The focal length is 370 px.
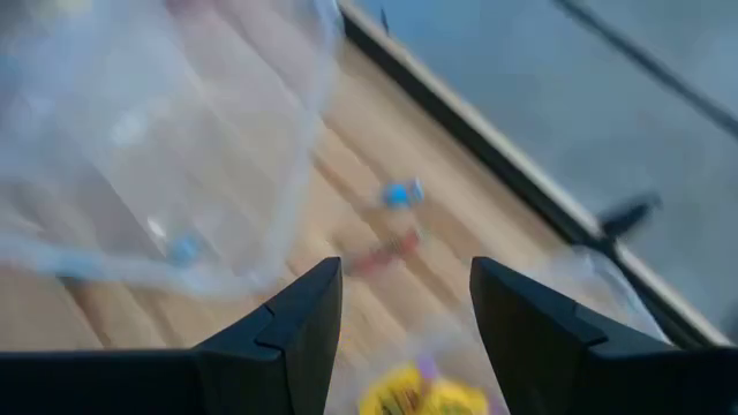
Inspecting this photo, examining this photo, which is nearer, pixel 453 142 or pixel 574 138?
pixel 453 142

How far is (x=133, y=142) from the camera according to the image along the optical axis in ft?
1.373

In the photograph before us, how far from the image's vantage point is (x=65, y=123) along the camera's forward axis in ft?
1.391

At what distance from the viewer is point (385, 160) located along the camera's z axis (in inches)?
16.45

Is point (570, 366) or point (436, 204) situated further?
point (436, 204)

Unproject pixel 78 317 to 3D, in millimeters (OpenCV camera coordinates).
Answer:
(-287, 106, 357)

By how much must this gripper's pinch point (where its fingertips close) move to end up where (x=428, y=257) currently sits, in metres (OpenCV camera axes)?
(0.043, 0.033, 0.274)

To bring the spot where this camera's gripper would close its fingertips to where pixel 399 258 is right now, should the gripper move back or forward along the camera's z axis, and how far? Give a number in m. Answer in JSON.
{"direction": "forward", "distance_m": 0.273}

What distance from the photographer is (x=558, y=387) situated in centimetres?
6.4

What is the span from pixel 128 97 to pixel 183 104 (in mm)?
67

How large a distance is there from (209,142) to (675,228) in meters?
1.520

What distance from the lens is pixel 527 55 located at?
151.7cm

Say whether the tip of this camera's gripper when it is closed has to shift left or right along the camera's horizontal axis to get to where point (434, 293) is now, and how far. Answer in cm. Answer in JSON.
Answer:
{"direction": "right", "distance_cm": 4.7}

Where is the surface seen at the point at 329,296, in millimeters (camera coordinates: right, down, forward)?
(-11, 20, 85)

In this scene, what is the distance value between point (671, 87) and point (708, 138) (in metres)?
0.246

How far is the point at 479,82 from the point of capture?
4.832 feet

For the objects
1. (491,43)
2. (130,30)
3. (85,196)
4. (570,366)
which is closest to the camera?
(570,366)

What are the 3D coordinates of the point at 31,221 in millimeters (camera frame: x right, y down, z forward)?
(-359, 15, 386)

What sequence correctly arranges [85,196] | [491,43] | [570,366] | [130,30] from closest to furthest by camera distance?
1. [570,366]
2. [85,196]
3. [130,30]
4. [491,43]

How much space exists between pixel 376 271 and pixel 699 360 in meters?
0.344

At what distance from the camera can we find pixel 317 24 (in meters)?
0.478

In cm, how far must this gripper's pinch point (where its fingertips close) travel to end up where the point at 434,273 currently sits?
27.8

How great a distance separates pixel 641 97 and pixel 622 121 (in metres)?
0.150

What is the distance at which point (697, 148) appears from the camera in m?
1.396

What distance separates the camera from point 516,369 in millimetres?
79

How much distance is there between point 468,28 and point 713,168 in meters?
1.068

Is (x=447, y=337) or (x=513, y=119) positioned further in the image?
(x=513, y=119)
